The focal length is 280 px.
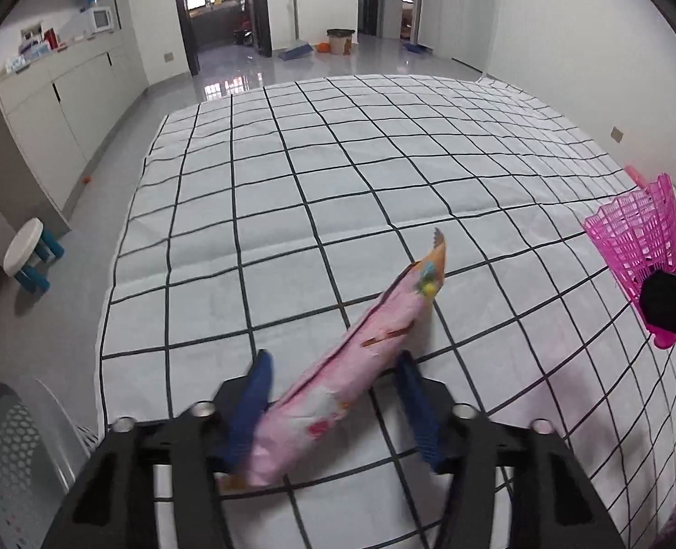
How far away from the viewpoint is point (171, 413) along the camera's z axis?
0.342 feet

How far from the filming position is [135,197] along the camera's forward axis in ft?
0.631

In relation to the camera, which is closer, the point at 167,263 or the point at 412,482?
the point at 412,482

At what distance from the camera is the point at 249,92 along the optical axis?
32.7cm

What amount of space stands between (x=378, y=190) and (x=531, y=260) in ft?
0.392

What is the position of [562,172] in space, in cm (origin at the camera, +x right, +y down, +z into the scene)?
(26.8, -12.5, 24.0)

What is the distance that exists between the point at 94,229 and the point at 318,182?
1159 millimetres

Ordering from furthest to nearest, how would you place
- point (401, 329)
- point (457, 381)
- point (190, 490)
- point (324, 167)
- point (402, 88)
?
point (402, 88)
point (324, 167)
point (457, 381)
point (401, 329)
point (190, 490)

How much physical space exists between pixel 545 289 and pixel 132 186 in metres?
1.385

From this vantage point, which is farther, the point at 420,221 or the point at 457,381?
the point at 420,221

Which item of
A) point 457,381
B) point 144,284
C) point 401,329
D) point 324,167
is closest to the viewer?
point 401,329

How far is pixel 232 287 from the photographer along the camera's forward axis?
5.76 inches

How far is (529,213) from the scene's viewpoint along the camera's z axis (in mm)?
187

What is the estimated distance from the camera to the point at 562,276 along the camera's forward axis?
0.504 ft

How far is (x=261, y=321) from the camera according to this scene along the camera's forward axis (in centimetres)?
13.6

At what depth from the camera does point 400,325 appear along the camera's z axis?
91 millimetres

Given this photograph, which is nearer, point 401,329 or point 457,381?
point 401,329

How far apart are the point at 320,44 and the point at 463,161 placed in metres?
2.890

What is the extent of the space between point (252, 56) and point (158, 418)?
11.040 feet

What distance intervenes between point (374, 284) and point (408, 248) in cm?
3.3

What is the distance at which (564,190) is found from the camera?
216 millimetres

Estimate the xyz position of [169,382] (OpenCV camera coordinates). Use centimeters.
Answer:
(-8.3, 5.3, 11.3)

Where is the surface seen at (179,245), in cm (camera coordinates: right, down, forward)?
(-10.3, -2.0, 16.3)
